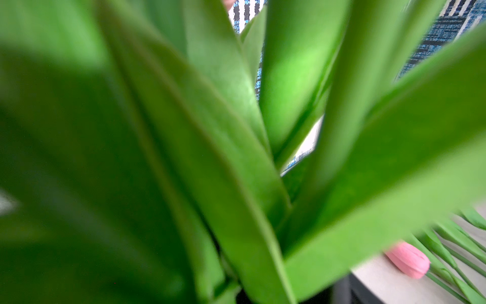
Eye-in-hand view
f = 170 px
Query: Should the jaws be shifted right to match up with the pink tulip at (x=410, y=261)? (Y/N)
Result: Y
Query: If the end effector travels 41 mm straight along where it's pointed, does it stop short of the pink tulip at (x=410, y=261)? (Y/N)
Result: Y
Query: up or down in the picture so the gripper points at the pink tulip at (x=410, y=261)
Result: To point straight at the pink tulip at (x=410, y=261), the robot's hand shifts in its camera picture down.
